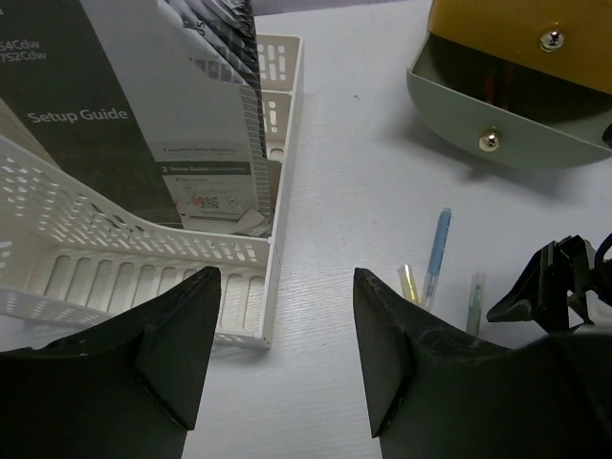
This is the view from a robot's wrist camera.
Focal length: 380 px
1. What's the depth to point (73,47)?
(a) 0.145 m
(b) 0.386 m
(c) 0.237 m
(c)
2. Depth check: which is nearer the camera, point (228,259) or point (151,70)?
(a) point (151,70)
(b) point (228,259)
(a)
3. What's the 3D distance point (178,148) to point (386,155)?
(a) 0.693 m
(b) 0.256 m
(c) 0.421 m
(b)
